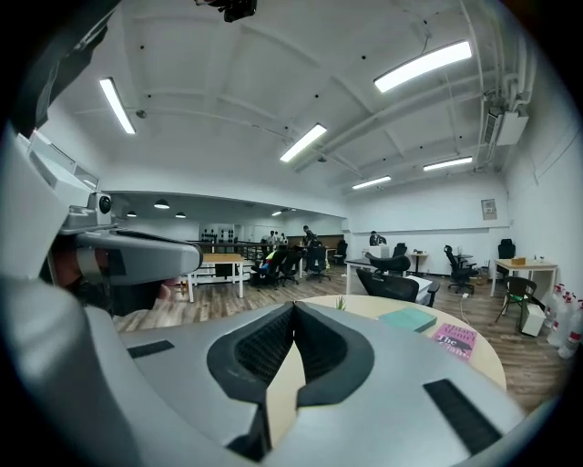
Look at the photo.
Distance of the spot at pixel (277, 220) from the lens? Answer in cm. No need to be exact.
The camera is 531 centimetres from the spot at pixel (277, 220).
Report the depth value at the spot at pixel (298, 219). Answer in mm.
It's roughly 5608 millimetres from the lens.
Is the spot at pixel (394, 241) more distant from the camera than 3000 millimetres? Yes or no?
yes
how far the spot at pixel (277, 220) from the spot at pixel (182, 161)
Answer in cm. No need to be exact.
Looks like 363 centimetres.
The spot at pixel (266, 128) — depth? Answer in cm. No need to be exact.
It's about 269 centimetres away.
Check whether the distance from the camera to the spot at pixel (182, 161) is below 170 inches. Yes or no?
yes
